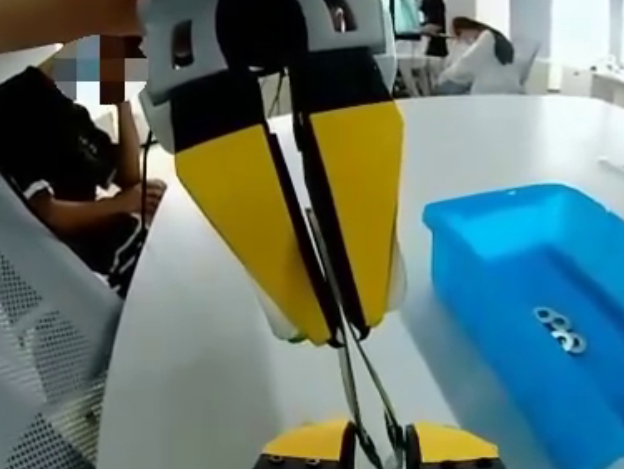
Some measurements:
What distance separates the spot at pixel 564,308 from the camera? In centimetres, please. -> 16.9 cm
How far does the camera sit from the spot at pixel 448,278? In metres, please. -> 0.184 m
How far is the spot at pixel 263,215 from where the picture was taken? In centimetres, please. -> 6.7 cm
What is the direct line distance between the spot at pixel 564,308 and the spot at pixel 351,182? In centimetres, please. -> 18.2 cm
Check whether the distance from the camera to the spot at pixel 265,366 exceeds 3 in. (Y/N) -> Y
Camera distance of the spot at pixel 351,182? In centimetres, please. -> 7.0 cm
